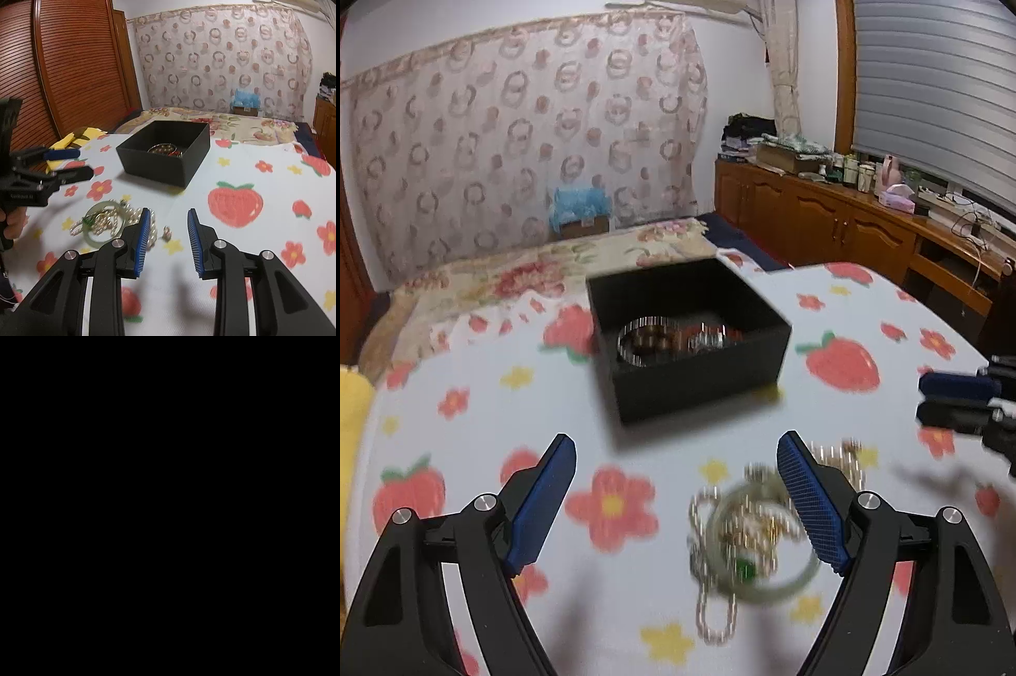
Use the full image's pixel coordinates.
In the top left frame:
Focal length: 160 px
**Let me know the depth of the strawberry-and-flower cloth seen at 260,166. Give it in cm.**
about 25.1 cm

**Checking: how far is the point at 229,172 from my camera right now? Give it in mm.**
about 253 mm

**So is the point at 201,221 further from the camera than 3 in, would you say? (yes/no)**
yes

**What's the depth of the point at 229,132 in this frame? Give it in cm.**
about 102.0 cm

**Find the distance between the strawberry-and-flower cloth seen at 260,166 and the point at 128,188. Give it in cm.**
about 23.6 cm

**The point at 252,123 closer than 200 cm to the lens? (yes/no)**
yes

